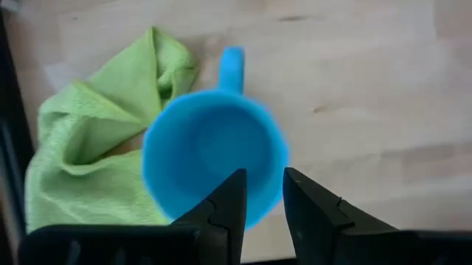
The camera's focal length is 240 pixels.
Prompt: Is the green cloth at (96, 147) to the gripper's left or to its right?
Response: Left.

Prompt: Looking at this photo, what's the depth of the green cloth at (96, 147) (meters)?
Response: 0.213 meters.

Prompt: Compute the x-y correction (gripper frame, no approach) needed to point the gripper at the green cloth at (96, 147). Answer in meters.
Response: Left 0.137 meters and down 0.028 meters.

